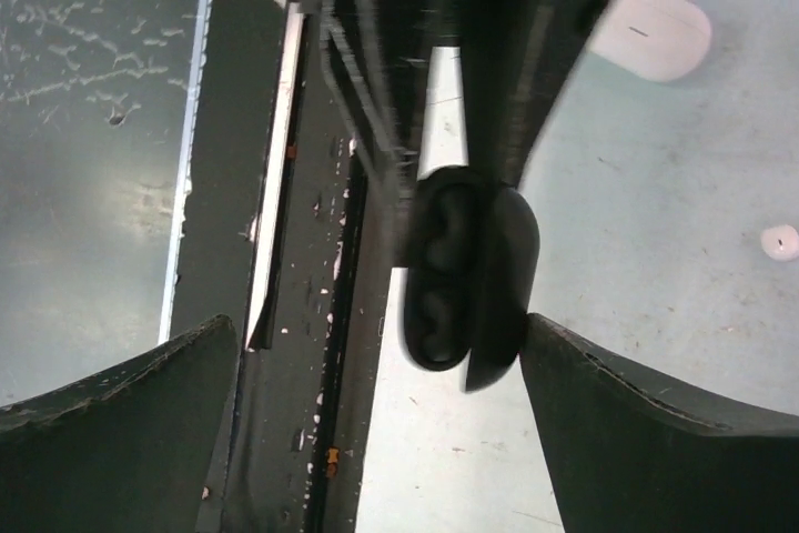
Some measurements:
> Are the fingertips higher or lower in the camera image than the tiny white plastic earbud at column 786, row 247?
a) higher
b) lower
b
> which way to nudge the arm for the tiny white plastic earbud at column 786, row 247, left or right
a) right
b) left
a
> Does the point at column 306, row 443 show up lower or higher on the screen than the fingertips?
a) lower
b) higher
a
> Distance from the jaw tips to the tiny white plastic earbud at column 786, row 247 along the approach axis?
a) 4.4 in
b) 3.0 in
b
